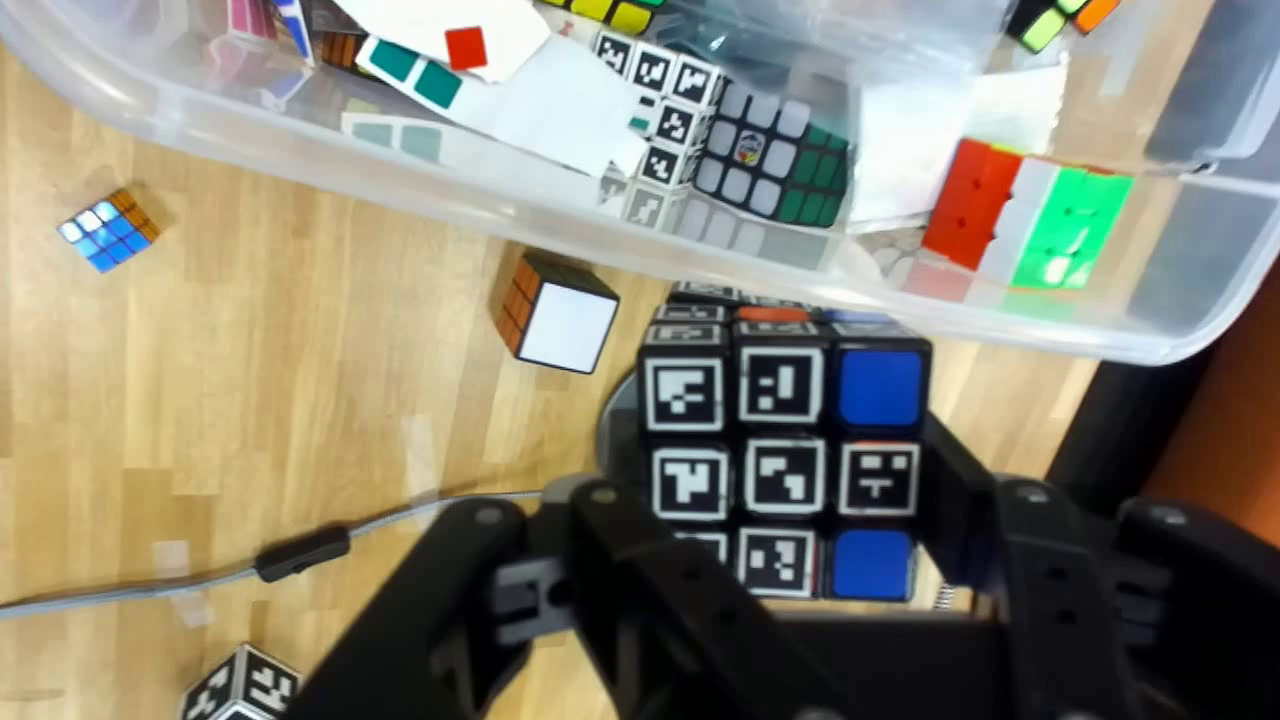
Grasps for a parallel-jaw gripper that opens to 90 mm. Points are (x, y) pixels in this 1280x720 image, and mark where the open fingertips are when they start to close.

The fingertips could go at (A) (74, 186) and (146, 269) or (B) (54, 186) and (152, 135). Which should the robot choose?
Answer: A

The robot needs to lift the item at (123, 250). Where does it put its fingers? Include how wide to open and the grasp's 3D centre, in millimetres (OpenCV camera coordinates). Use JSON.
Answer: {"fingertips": [[69, 255], [160, 200]], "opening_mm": 54, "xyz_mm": [-281, -73, 393]}

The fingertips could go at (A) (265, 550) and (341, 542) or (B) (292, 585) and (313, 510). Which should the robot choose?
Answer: B

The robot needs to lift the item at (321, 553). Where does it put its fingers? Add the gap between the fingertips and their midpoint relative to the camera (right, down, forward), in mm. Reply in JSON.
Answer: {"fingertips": [[297, 510], [306, 585]], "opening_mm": 63, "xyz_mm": [-233, 127, 507]}

